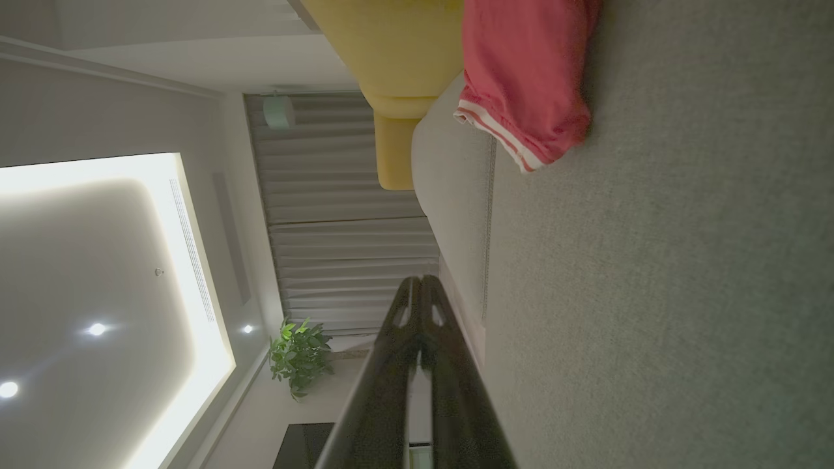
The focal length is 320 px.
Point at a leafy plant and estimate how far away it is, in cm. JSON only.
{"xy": [300, 349], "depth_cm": 341.1}
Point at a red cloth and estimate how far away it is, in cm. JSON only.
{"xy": [525, 34], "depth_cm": 18.2}
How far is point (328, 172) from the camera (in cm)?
362.0
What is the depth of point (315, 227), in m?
3.823
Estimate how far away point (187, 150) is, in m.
2.813
